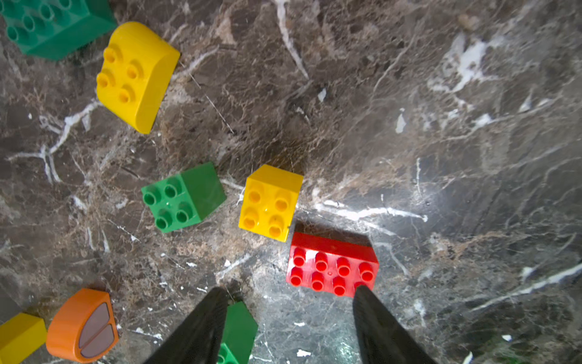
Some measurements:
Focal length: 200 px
Which is nearer in depth, the small green brick near (241, 328) or the yellow block near (140, 59)? Reply in plain English.
The yellow block is closer.
How far is the small green brick near (241, 328) located from the yellow block near (140, 59)? Reply in plain English.
approx 205 millimetres
Give me the longest visible dimension of the yellow block near (140, 59). Reply in plain English.
Best guess, 59 millimetres.
